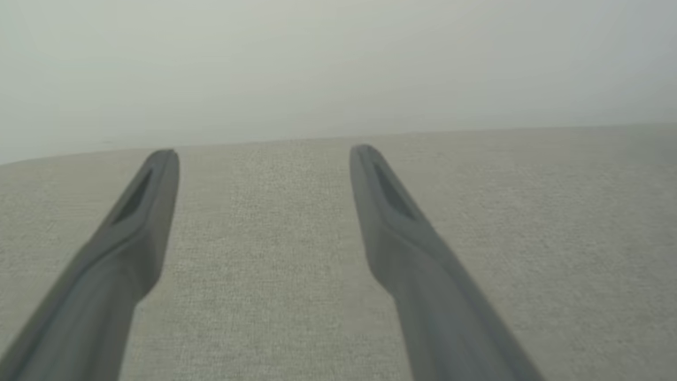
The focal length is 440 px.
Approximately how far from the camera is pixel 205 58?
0.578 meters

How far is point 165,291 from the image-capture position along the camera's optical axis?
0.279m

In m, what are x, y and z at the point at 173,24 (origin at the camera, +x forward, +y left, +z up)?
(0.546, 0.222, 0.224)

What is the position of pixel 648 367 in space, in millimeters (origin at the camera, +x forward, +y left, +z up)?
(245, -155, -88)

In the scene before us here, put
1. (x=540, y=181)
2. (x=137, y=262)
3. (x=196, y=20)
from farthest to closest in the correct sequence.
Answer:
(x=196, y=20) → (x=540, y=181) → (x=137, y=262)

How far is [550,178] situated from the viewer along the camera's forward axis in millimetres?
390

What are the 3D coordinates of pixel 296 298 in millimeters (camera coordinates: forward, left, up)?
(277, 26, -65)

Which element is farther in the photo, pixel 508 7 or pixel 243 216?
pixel 508 7

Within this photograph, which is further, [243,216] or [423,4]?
[423,4]

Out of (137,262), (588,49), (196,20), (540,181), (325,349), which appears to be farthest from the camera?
(588,49)

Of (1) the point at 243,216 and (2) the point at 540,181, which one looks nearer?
(1) the point at 243,216

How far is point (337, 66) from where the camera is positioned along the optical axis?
0.600 metres

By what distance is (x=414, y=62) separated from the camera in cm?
60.7

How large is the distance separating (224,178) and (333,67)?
279 millimetres

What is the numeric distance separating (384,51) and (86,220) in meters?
0.429

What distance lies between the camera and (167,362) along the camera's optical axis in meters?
0.239

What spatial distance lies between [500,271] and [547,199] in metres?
0.099

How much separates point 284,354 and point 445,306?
0.637 feet

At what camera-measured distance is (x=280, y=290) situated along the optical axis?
11.13 inches

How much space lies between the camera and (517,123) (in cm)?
67.4

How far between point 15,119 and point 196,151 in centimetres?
38.3

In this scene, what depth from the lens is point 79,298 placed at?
6.7cm

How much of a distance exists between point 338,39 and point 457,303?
21.81 inches
